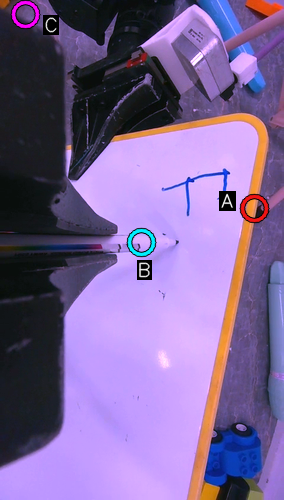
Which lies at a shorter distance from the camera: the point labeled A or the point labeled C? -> point labeled A
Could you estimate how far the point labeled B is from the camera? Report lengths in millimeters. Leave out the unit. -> 148
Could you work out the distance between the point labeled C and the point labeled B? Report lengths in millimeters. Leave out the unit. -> 418
